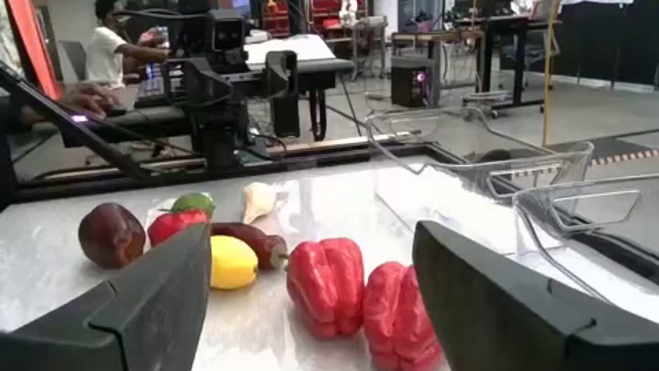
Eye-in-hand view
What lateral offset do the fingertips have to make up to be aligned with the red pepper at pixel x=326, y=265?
Right 0.03 m.
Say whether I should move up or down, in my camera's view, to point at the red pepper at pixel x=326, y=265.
Down.
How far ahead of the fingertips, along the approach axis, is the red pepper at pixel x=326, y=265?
0.22 m.
